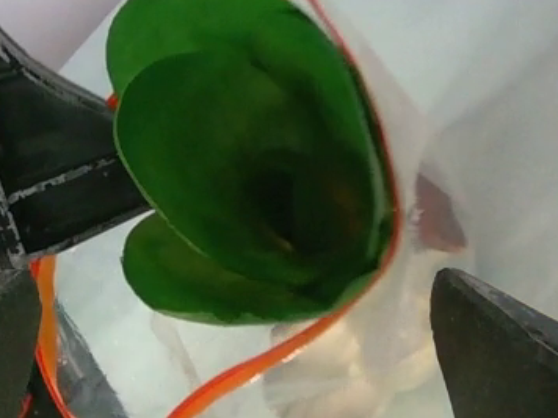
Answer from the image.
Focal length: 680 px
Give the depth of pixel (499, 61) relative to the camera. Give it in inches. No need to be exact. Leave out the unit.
19
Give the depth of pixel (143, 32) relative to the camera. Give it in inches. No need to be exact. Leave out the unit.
8
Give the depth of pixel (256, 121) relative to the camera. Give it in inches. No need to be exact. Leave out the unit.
9
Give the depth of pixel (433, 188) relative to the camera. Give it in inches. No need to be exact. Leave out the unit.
19
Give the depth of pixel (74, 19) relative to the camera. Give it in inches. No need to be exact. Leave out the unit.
30
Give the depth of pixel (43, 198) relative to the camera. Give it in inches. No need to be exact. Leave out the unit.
9
